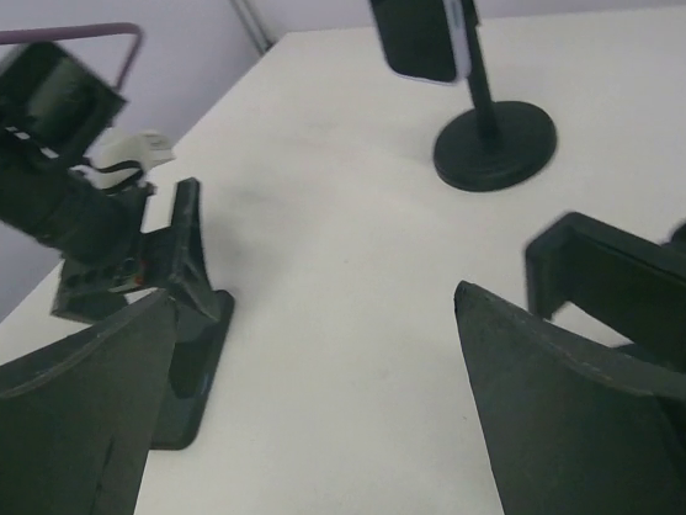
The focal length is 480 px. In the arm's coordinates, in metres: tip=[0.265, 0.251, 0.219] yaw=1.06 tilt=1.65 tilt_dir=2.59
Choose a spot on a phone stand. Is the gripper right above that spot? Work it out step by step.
Phone stand: pixel (500, 142)
Where the gripper would land: (461, 493)
Offset right in the picture ≈ 0.098 m
Offset up in the picture ≈ 0.280 m
Picture right, in the arm's axes = (cos(yaw), sin(yaw)) = (cos(1.06), sin(1.06)) = (0.489, 0.872)
Picture up, in the arm's axes = (-sin(yaw), cos(yaw)) = (-0.872, 0.489)
Move = offset right * picture right + offset up * picture up = 0.098 * (0.489, 0.872) + 0.280 * (-0.872, 0.489) = (-0.196, 0.222) m
Goal = tip + move = (0.265, 0.251) + (-0.196, 0.222) = (0.069, 0.473) m
Distance to move = sqrt((-0.196)^2 + 0.222^2) = 0.296 m
Lined up (within 0.02 m)? 0.296 >= 0.02, so no
